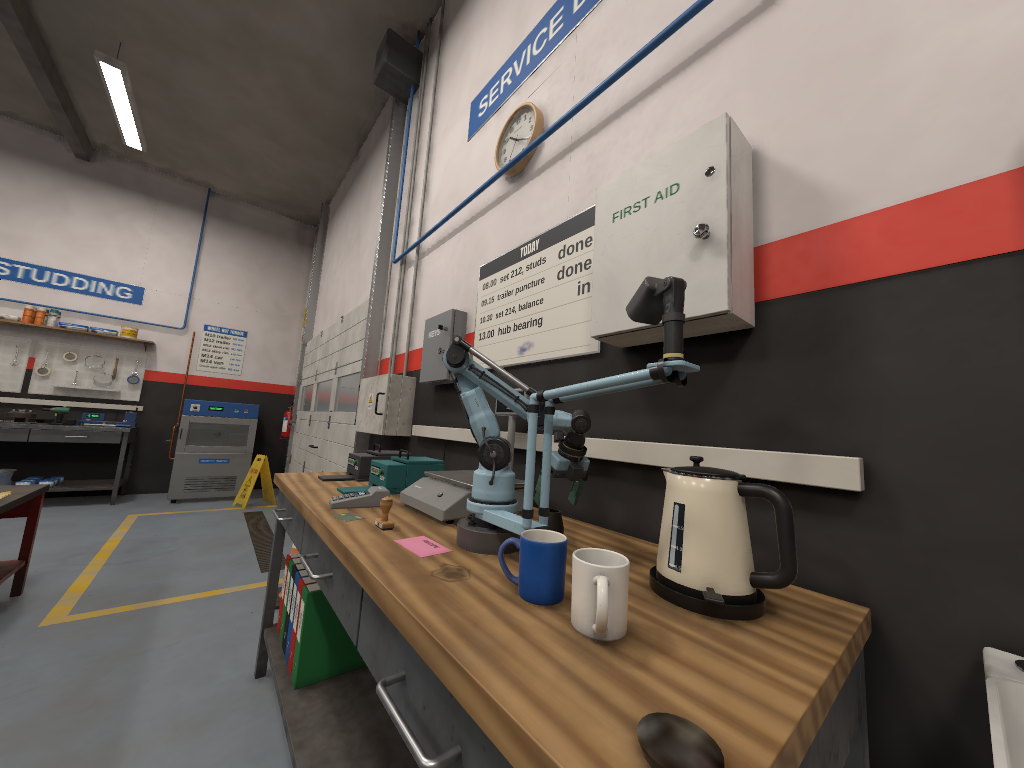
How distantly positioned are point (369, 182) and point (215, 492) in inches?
164.37

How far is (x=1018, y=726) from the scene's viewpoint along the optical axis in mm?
442

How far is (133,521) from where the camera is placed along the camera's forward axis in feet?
11.700

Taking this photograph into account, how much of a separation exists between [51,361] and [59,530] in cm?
236.8

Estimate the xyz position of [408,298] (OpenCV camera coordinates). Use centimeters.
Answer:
(-71.8, -59.3, 252.9)

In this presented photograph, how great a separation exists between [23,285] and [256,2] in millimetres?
4275

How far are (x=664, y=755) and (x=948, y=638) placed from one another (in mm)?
639

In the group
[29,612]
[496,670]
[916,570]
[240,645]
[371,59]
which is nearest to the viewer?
[496,670]

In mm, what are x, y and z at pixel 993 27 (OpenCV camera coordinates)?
(822, -609, 623)

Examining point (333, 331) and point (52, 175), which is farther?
point (52, 175)

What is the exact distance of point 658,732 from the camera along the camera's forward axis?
1.046 ft

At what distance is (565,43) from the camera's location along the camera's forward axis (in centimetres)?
153.5

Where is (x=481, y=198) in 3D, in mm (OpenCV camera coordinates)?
(-160, -976, 1918)

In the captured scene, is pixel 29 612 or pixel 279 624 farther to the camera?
pixel 29 612

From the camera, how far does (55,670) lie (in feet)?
5.038

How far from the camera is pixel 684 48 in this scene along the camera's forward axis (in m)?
1.087

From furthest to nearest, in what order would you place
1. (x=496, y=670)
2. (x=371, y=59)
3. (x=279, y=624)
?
(x=371, y=59), (x=279, y=624), (x=496, y=670)

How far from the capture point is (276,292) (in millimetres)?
5757

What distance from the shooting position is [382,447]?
8.341ft

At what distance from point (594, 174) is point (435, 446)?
144.7 centimetres

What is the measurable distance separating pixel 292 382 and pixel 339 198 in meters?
2.890

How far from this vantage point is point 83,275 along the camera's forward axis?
14.687ft

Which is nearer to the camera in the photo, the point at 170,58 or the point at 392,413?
the point at 392,413
